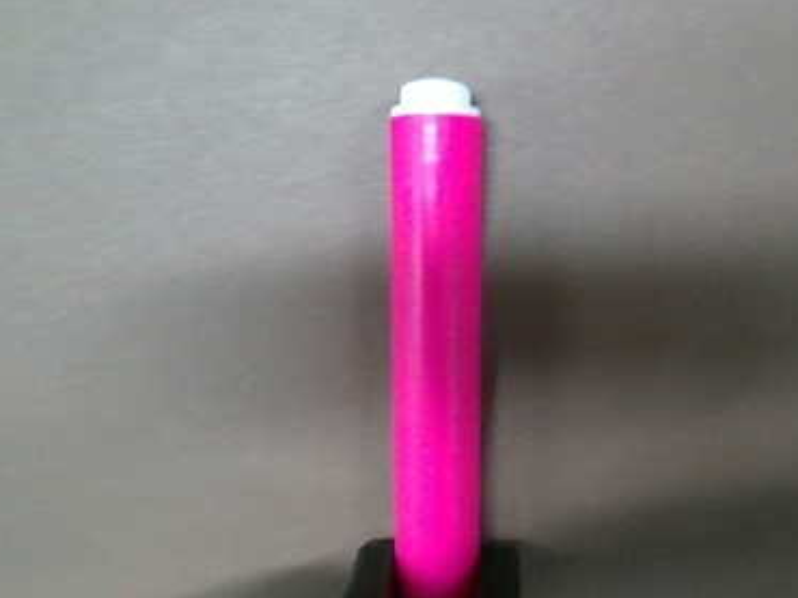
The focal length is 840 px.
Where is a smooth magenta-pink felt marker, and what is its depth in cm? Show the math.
Position in the image: (434, 121)
Edge pixels: (393, 362), (479, 362)
Apparent size = 479 - 393 = 86 px
Real size ≈ 1.4 cm
Depth = focal length · real size / apparent size = 840 · 1.4 / 86 = 13.7 cm
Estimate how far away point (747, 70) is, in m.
0.136
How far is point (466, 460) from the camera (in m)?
0.140
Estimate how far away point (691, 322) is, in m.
0.145
